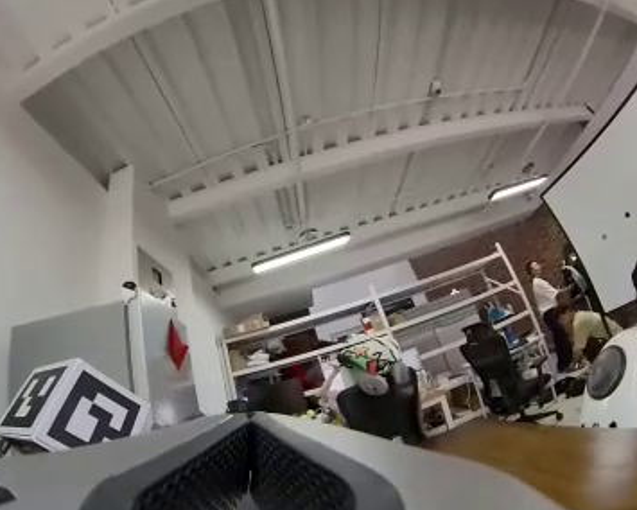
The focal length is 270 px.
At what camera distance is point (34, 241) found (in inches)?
32.23

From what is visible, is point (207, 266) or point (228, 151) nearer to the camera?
point (228, 151)

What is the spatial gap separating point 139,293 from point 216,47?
1.537m

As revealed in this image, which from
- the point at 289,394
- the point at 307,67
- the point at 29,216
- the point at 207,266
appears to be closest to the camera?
the point at 29,216

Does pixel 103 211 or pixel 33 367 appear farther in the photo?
pixel 103 211

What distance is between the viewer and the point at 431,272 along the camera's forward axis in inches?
188.45

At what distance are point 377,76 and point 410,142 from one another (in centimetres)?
74.7

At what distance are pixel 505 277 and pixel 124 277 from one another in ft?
17.747

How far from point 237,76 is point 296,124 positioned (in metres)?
0.660

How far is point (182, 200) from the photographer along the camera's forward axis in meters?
2.254

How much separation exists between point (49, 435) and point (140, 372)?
0.649 m

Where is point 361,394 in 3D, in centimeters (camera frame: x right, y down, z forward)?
(28.4, 82.2, 153.5)

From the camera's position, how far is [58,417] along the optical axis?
0.097m

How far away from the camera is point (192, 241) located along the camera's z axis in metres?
2.931

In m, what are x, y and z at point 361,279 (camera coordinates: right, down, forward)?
(0.751, 0.413, 4.758)

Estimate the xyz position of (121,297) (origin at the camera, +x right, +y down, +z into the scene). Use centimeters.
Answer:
(-110.6, 23.4, 125.5)

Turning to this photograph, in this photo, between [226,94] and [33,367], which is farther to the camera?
[226,94]

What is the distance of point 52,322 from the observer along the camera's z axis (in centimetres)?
59.1

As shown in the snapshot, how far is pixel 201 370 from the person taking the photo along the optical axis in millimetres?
2327

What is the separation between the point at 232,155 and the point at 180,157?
43.3 centimetres

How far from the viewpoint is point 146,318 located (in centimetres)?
69.8

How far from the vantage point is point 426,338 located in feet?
15.589

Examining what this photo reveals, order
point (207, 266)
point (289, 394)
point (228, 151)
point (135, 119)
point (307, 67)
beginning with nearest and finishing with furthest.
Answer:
point (135, 119), point (307, 67), point (228, 151), point (289, 394), point (207, 266)
